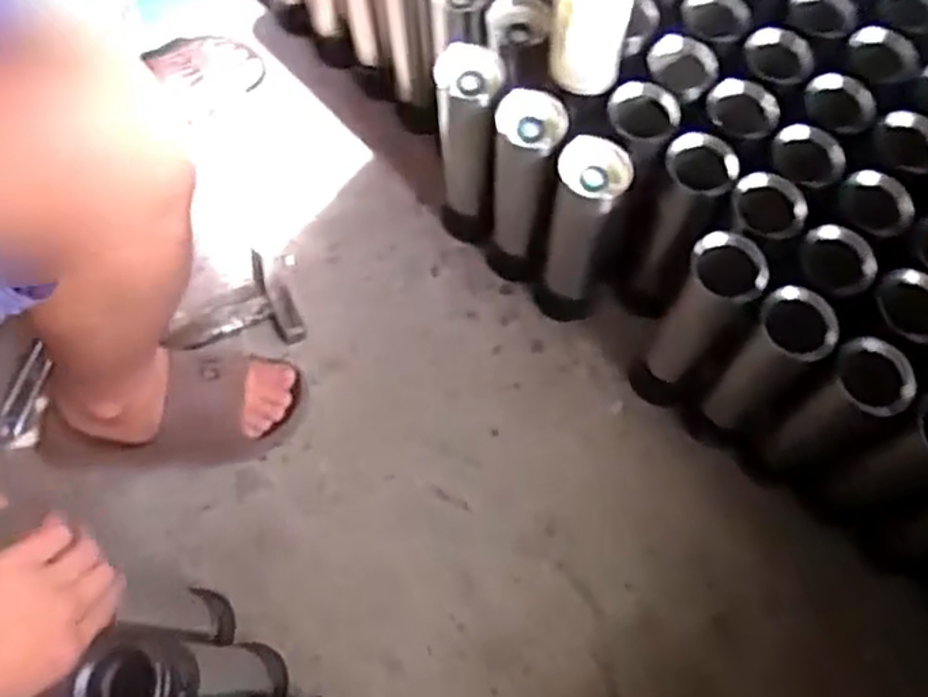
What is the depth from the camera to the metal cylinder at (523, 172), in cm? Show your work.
Edges: (531, 88), (521, 276)
Physical size parallel to the image plane ≈ 20.0 cm
Size in the image = √((531 − 521)² + (276 − 88)²) = 188 px
Focal length ≈ 880 px
Depth = focal length × physical size ÷ size in the image = 880 × 20.0 ÷ 188 = 93.6 cm
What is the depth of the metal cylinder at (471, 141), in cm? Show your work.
Edges: (468, 43), (468, 242)
Physical size parallel to the image plane ≈ 21.4 cm
Size in the image = 242 − 43 = 199 px
Depth = focal length × physical size ÷ size in the image = 880 × 21.4 ÷ 199 = 94.6 cm
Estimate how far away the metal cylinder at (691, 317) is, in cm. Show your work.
Edges: (746, 238), (659, 404)
Physical size parallel to the image plane ≈ 18.8 cm
Size in the image = √((746 − 659)² + (404 − 238)²) = 187 px
Depth = focal length × physical size ÷ size in the image = 880 × 18.8 ÷ 187 = 88.5 cm
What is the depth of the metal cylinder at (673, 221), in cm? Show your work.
Edges: (715, 136), (637, 311)
Physical size parallel to the image plane ≈ 19.9 cm
Size in the image = √((715 − 637)² + (311 − 136)²) = 192 px
Depth = focal length × physical size ÷ size in the image = 880 × 19.9 ÷ 192 = 91.2 cm
